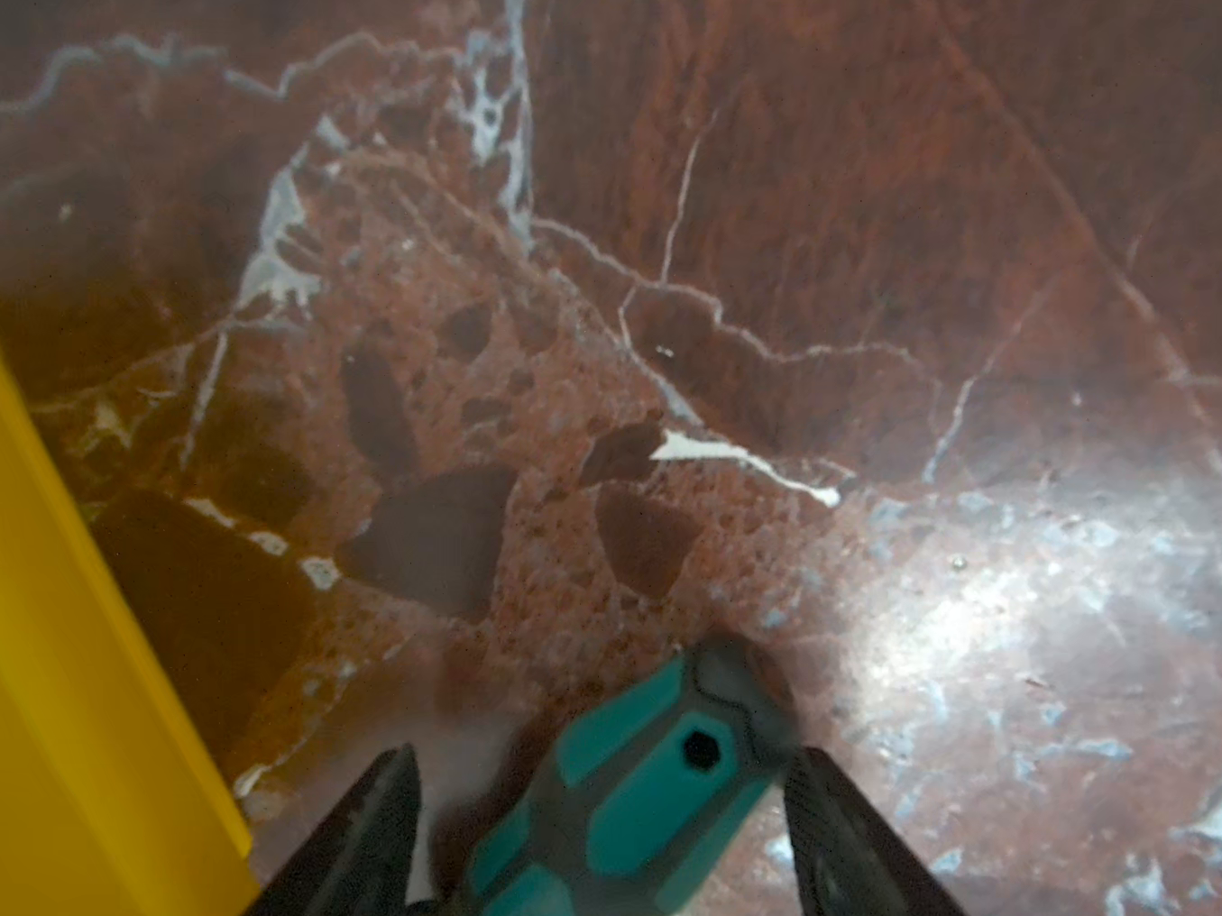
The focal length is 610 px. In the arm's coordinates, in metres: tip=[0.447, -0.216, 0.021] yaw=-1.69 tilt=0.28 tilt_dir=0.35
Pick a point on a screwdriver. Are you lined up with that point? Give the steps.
Screwdriver: pixel (656, 772)
Where the gripper would land: (604, 782)
Gap right in the image ≈ 0.009 m
Gap up in the image ≈ 0.010 m
Image right, in the arm's axes = (cos(yaw), sin(yaw)) = (cos(-1.69), sin(-1.69)) = (-0.119, -0.993)
Image up, in the arm's axes = (-sin(yaw), cos(yaw)) = (0.993, -0.119)
Move = gap right * image right + gap up * image up = 0.009 * (-0.119, -0.993) + 0.010 * (0.993, -0.119) = (0.009, -0.010) m
Target = tip + move = (0.447, -0.216) + (0.009, -0.010) = (0.456, -0.226) m
Length of the move = sqrt(0.009^2 + (-0.010)^2) = 0.013 m
Lined up (within 0.02 m)? 0.013 < 0.02, so yes
